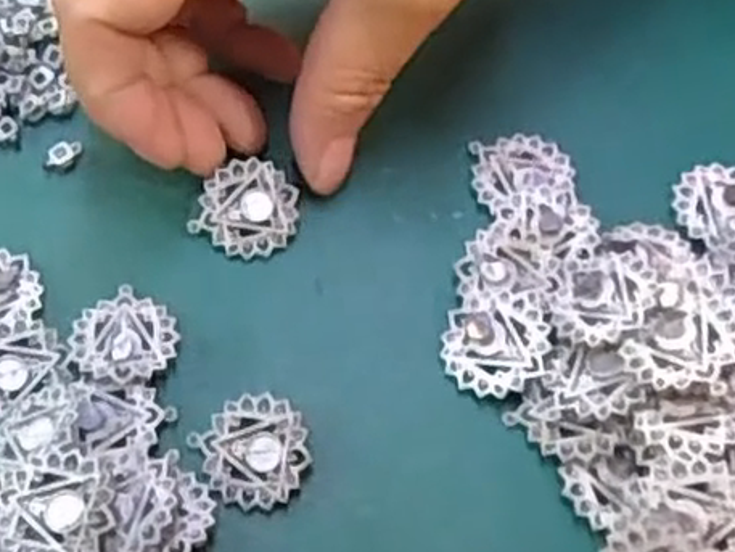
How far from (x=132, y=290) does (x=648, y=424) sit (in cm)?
11.5

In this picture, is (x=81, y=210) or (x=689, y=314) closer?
(x=689, y=314)

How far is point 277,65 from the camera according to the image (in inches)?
10.65

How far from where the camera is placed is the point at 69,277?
25.0cm

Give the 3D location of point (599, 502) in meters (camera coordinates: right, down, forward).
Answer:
(0.046, 0.046, 0.232)

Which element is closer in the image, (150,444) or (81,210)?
(150,444)

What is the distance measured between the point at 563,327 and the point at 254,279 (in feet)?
0.229

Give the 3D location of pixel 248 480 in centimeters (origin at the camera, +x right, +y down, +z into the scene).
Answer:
(-2.5, 4.3, 23.1)

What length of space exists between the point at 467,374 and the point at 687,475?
48mm

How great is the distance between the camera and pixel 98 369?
23.6 centimetres

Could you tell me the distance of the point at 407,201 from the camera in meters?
0.266

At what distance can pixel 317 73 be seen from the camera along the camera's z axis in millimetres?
240

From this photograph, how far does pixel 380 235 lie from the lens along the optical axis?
0.855 feet

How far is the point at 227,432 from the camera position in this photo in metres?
0.234

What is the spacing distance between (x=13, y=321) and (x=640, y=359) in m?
0.135

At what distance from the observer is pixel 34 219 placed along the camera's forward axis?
0.256 m

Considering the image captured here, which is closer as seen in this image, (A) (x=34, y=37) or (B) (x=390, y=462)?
(B) (x=390, y=462)

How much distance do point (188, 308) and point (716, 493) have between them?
11.6 centimetres

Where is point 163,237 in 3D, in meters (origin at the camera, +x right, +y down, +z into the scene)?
(-0.049, -0.009, 0.257)

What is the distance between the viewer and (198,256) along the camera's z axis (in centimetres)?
25.5

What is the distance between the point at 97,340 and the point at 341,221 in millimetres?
64
